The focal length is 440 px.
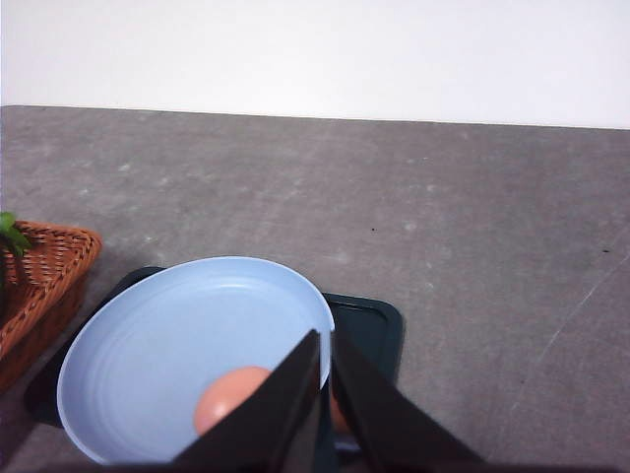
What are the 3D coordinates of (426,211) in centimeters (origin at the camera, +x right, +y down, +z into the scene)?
(11.8, -2.7, 51.0)

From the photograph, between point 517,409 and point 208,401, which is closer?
point 208,401

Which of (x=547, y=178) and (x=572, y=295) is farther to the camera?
(x=547, y=178)

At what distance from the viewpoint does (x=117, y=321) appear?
1.216ft

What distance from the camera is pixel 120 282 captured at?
43.2 cm

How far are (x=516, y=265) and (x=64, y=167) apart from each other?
617 millimetres

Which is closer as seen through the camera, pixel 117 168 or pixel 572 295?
pixel 572 295

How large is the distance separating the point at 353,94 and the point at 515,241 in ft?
1.223

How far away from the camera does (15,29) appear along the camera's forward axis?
789mm

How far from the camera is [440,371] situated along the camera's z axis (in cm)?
34.1

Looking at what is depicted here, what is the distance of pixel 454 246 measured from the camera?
458 millimetres

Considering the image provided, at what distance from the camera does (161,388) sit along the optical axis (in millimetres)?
334

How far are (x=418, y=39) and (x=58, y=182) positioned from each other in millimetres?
543

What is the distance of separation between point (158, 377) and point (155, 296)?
79 mm

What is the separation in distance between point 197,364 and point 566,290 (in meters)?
0.325

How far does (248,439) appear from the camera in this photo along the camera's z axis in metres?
0.070

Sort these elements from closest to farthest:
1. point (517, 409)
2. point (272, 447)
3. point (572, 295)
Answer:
1. point (272, 447)
2. point (517, 409)
3. point (572, 295)

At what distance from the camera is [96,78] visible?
2.644 ft

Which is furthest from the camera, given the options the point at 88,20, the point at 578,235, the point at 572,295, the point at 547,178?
the point at 88,20

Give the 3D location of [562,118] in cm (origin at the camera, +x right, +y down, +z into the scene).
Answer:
(35.1, -17.1, 65.8)

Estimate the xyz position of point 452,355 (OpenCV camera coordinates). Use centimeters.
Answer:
(10.2, 9.5, 35.2)

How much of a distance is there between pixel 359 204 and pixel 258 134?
0.259 meters

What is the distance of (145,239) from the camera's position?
497 millimetres
